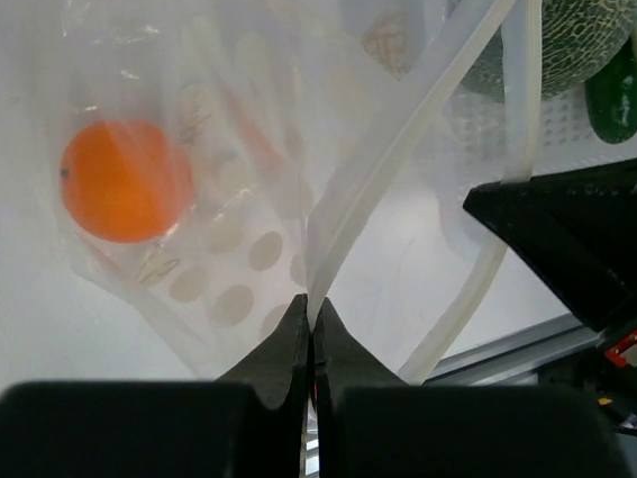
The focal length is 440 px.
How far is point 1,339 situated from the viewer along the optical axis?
1.039ft

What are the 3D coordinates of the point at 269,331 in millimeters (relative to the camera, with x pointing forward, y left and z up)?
(375, 42, -79)

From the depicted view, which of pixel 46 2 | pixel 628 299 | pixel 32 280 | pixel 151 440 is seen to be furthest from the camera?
pixel 32 280

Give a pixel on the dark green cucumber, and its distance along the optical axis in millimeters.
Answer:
[622, 88], 347 millimeters

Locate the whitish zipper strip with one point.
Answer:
[409,123]

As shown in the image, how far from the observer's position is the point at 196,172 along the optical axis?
0.32m

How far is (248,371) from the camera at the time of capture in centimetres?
8.2

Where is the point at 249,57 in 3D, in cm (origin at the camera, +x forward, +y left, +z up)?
(31.1, 4.8, 12.7)

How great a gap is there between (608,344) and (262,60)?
0.886 ft

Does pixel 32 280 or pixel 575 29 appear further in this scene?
pixel 32 280

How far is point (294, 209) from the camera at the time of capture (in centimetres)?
35.0

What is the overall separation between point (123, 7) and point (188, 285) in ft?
0.64

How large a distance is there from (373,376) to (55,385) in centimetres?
5.7

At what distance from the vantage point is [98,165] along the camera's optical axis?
0.936 ft

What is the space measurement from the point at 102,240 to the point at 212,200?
82mm

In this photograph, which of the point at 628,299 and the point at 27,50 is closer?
the point at 628,299

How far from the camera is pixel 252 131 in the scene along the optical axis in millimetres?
325

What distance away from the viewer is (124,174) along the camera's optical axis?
29.1 cm

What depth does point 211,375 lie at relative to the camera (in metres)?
0.37
